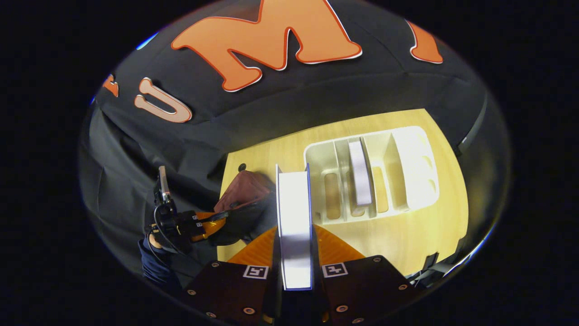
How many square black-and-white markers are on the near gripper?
Two
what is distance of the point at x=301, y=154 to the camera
Approx. 24.3 inches
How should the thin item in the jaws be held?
Grip it firmly by its flat sides and keep it upright so it doesn't slip.
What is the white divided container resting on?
A light wooden tabletop
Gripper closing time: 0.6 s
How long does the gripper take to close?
The gripper takes 0.6 s to close.
